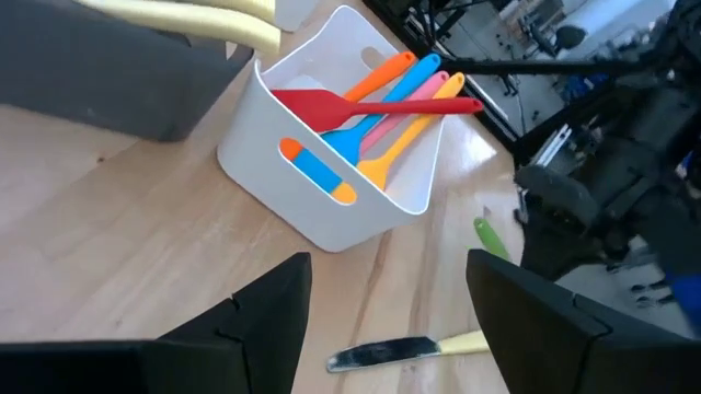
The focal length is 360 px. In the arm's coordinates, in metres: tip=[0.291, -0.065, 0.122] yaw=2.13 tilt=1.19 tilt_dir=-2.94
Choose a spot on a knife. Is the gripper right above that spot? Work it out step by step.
Knife: pixel (405, 350)
Where the gripper would land: (212, 356)
Error right in the image ~ 0.139 m
Error up in the image ~ 0.030 m
Image right, in the arm's axes = (cos(yaw), sin(yaw)) = (cos(2.13), sin(2.13)) = (-0.531, 0.848)
Image up, in the arm's axes = (-sin(yaw), cos(yaw)) = (-0.848, -0.531)
Move = error right * image right + error up * image up = 0.139 * (-0.531, 0.848) + 0.030 * (-0.848, -0.531) = (-0.099, 0.102) m
New position = tip + move = (0.291, -0.065) + (-0.099, 0.102) = (0.192, 0.037) m
Length of the move = sqrt((-0.099)**2 + 0.102**2) = 0.142 m
Lined up (within 0.02 m)? 0.142 >= 0.02, so no
